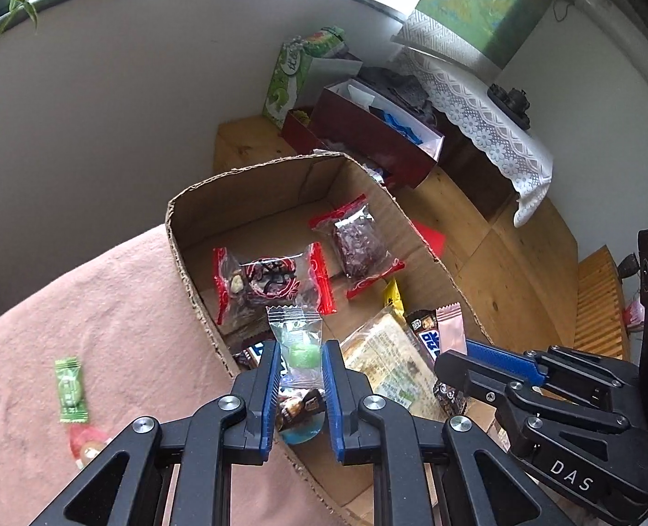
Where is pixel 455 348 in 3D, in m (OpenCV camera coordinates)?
(0.074, 0.047, 0.141)

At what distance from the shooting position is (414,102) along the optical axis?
0.77 meters

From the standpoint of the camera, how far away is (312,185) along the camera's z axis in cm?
25.5

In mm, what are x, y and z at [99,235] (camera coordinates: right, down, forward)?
(-646, -89, 633)

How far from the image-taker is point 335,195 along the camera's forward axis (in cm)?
27.4

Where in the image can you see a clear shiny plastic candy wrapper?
(300, 338)

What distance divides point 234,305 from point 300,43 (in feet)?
2.08

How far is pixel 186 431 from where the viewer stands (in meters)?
0.06

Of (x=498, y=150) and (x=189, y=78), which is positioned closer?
(x=189, y=78)

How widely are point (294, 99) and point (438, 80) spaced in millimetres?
556

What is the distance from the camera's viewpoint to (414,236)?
0.23 meters

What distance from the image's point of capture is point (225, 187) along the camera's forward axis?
0.19 meters

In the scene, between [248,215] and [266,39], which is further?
[266,39]

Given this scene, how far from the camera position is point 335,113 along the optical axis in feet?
1.96

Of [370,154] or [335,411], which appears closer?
[335,411]

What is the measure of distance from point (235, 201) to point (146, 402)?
0.16m

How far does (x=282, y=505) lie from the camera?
0.474 feet

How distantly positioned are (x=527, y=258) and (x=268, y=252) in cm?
116.0
